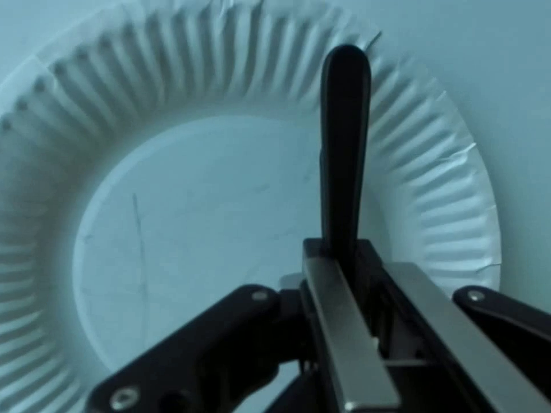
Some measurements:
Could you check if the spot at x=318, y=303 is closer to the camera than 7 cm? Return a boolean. False
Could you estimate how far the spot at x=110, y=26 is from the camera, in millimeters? 144 mm
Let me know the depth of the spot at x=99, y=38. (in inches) 5.7 in
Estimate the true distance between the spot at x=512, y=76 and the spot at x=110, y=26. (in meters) 0.166 m
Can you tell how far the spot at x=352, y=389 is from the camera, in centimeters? 7.5 cm
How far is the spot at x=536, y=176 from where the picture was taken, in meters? 0.198 m
